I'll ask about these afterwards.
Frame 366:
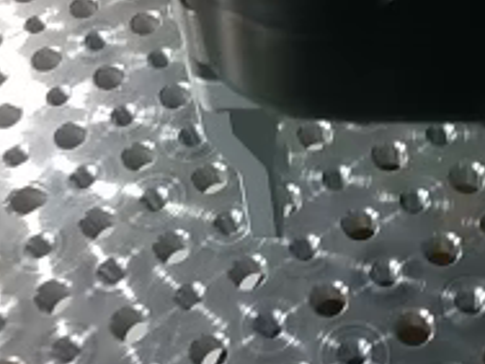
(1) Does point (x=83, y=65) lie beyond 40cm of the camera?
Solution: no
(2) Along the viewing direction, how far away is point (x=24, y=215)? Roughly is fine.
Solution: About 20cm from the camera.
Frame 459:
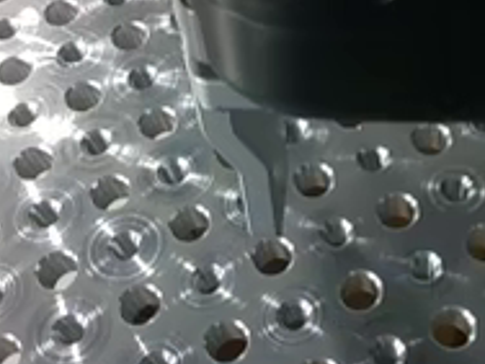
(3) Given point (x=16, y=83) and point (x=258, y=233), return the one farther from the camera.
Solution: Point (x=16, y=83), by depth.
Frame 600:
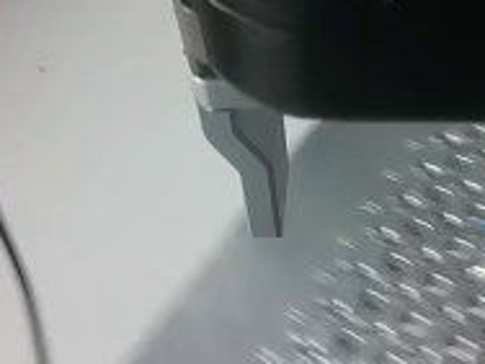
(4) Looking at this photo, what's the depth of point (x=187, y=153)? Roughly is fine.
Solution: Close to 39cm.
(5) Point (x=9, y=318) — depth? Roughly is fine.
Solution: I'd estimate 36cm.
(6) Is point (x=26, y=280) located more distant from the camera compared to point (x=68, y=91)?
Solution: no
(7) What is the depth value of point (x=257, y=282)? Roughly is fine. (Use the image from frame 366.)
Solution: Approximately 18cm.
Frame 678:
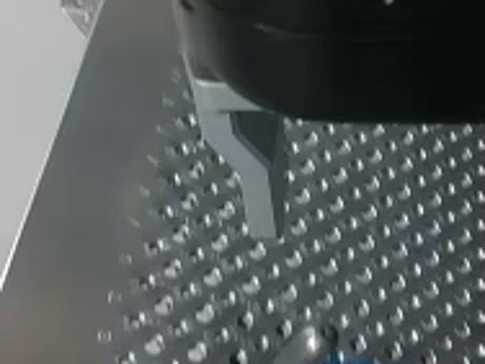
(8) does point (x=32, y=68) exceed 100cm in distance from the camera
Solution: no
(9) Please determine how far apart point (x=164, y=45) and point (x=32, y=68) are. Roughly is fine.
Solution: I get 7cm.
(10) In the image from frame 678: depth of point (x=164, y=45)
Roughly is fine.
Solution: Roughly 47cm from the viewpoint.
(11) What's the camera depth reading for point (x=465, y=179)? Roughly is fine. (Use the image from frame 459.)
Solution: 17cm, roughly.
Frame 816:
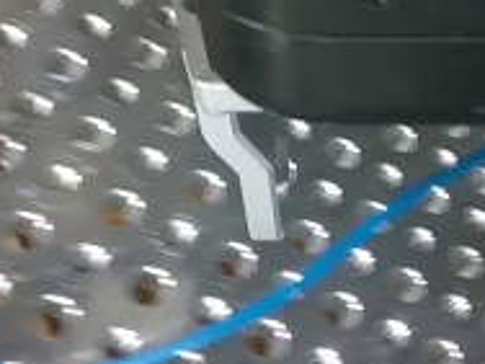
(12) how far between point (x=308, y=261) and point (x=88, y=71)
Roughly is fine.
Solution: Roughly 7cm.
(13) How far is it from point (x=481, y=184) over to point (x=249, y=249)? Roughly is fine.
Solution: About 7cm.
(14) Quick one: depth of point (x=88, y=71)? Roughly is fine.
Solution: 20cm.
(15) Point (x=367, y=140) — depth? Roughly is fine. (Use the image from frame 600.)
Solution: 37cm or so.
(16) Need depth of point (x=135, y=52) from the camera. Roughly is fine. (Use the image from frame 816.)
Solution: Around 21cm.
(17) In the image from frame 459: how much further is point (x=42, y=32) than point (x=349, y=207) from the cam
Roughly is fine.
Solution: Point (x=42, y=32) is farther by 4cm.
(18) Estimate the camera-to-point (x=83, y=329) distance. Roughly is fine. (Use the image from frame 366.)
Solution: The depth is 18cm.
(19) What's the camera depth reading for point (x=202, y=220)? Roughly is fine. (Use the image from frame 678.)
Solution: About 42cm from the camera.
